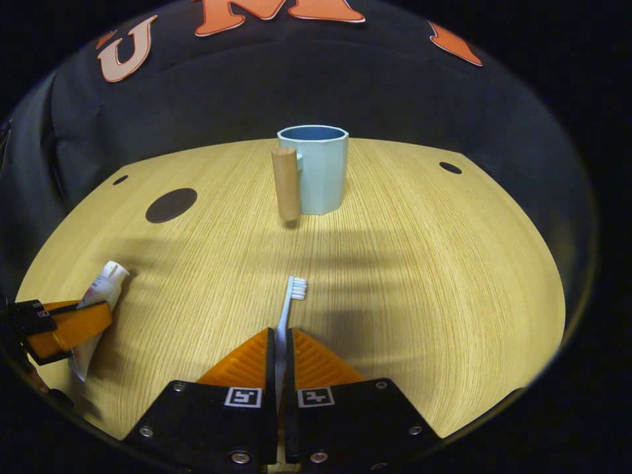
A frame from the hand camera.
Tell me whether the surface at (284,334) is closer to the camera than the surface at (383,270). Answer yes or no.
yes
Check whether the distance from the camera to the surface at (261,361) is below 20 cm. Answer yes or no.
yes
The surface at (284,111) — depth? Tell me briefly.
Approximately 40.5 cm.
